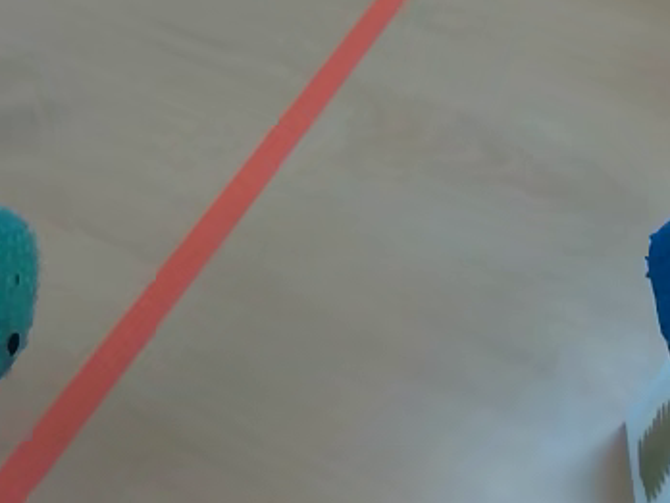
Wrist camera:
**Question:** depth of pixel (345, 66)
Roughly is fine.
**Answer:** Close to 49 centimetres.

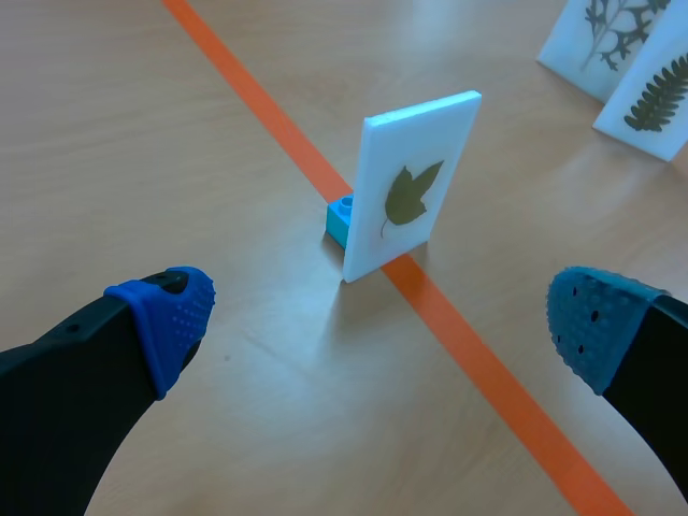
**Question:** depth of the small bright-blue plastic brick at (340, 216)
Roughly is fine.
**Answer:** Close to 22 centimetres.

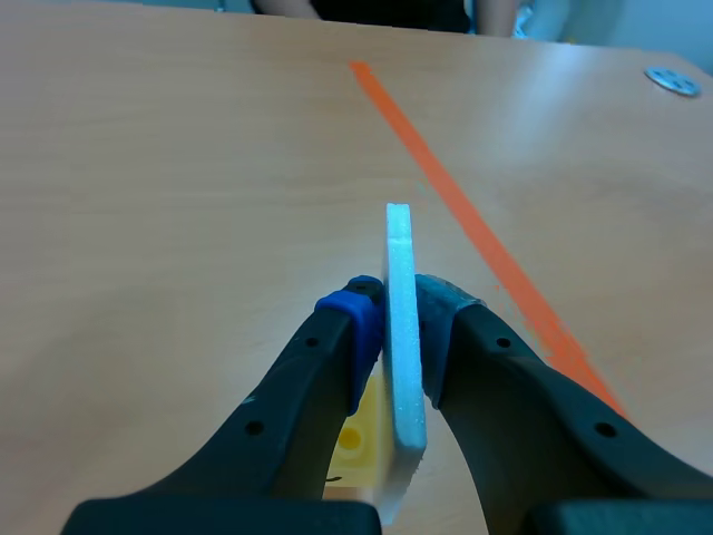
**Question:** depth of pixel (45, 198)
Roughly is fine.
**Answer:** Close to 22 centimetres.

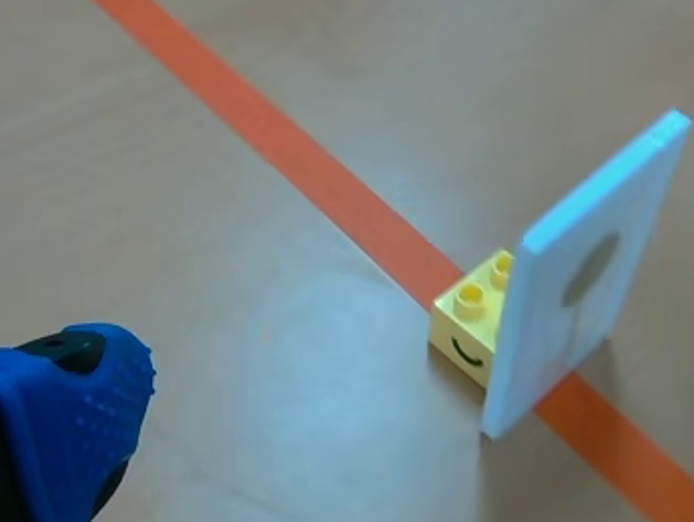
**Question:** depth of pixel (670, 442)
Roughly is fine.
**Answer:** Close to 22 centimetres.

